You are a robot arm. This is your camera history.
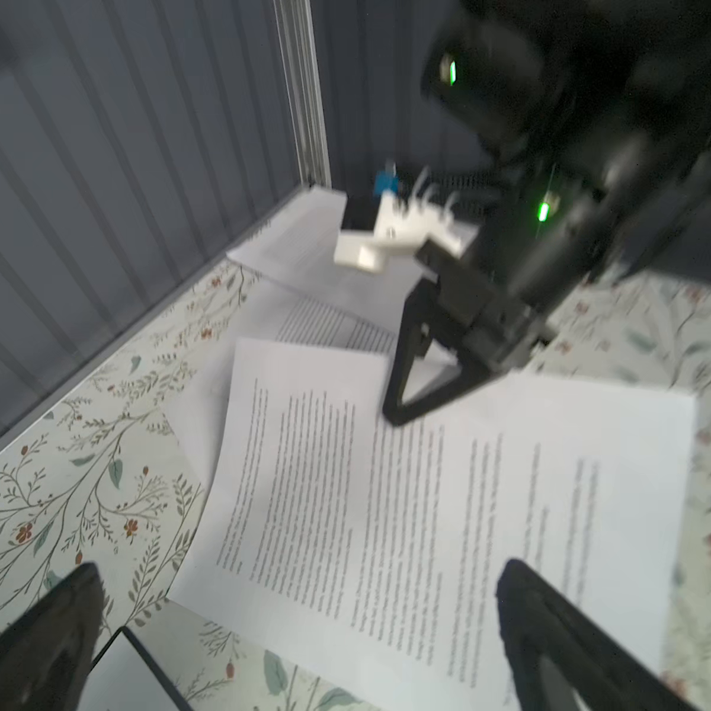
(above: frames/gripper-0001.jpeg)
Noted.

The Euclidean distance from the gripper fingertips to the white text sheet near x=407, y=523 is 197 millimeters.
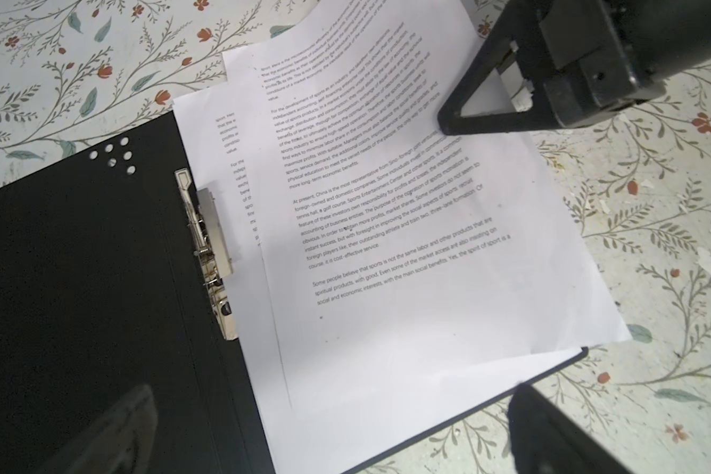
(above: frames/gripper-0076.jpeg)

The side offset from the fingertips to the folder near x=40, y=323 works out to 226 millimeters to the left.
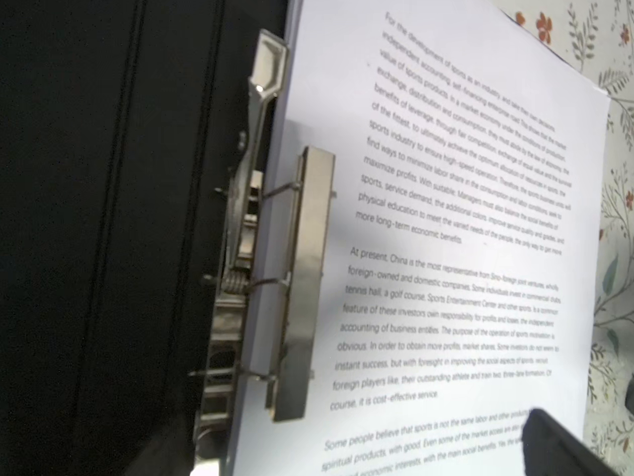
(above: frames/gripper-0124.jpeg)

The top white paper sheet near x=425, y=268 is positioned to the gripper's right.
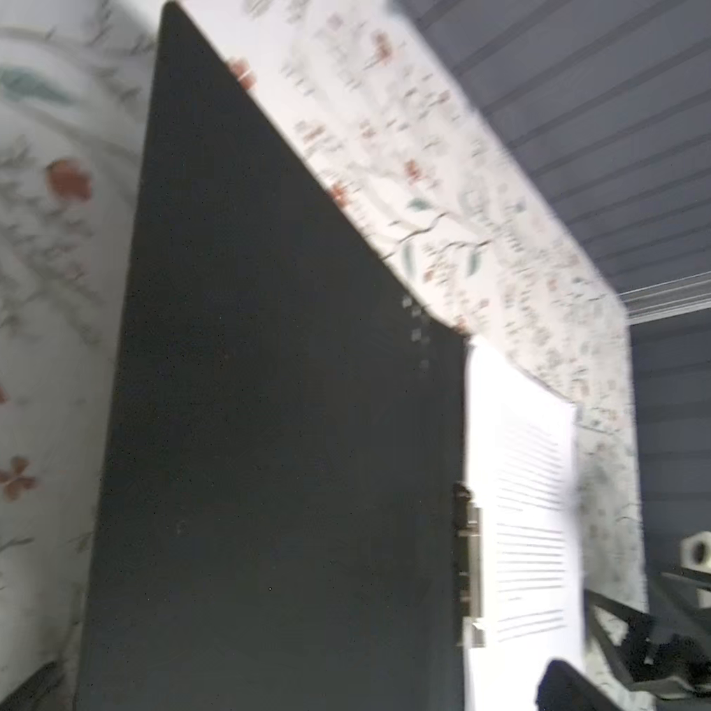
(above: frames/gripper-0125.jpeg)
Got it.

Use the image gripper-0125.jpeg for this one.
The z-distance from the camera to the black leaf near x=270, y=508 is 181 millimeters.
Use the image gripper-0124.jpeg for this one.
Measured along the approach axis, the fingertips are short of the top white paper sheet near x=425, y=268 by 61 millimeters.
